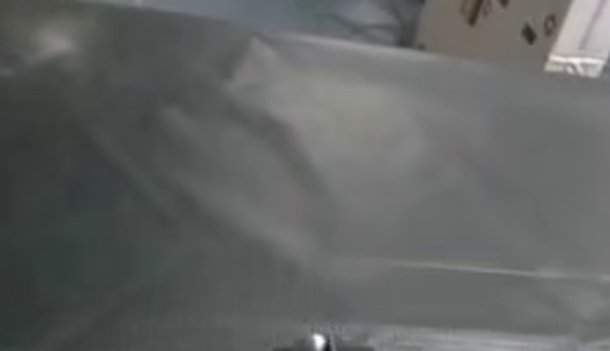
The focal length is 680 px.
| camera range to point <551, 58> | 120.2 cm |
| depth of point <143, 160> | 28.3 cm |
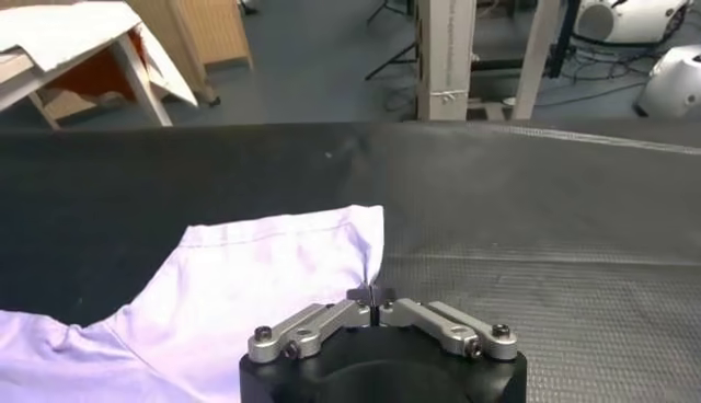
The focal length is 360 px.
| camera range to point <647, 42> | 201.8 cm |
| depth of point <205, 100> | 211.5 cm |
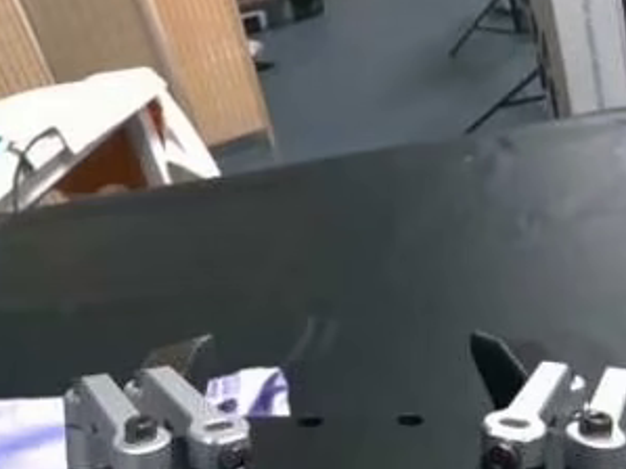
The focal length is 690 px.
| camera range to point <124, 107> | 120.7 cm |
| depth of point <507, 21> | 353.8 cm |
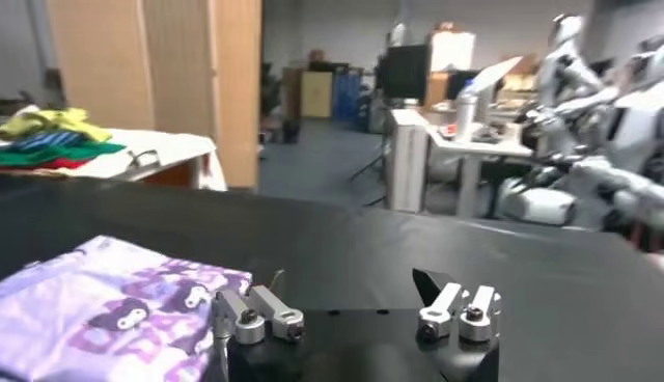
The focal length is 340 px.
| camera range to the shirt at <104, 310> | 33.1 cm |
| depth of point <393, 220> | 65.1 cm |
